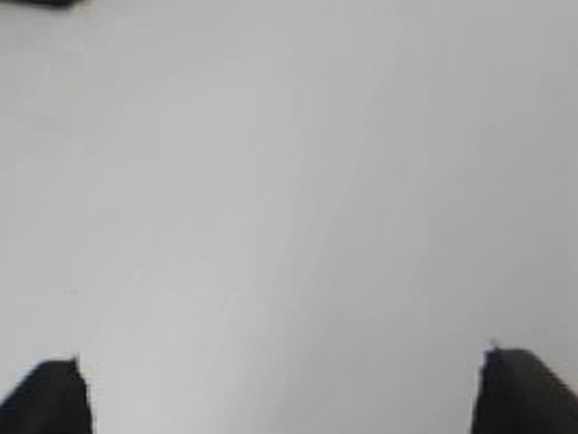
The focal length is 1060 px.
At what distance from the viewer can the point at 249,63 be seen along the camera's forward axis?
368 millimetres

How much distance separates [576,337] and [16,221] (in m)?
0.191

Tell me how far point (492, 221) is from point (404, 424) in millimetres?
74

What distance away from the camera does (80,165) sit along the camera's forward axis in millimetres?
362

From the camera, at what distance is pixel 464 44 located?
368mm

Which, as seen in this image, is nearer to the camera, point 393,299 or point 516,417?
point 516,417

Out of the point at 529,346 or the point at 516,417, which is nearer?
the point at 516,417

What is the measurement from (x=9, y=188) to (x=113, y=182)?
0.115 ft

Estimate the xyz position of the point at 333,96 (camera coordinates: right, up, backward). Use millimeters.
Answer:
(15, 42, -365)

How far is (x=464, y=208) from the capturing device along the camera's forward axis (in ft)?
1.167

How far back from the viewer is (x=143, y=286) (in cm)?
35.3

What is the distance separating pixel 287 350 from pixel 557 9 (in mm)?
151

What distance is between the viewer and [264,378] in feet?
1.134

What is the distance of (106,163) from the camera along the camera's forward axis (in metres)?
0.362

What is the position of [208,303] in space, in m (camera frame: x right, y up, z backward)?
(-0.027, -0.029, -0.351)

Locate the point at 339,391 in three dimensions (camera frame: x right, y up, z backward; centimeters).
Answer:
(1.7, -5.7, -34.4)

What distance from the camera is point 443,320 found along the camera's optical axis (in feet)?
1.143

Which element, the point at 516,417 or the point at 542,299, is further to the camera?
the point at 542,299

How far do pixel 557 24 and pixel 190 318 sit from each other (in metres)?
0.162

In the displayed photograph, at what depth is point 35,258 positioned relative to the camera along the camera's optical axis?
35.5cm
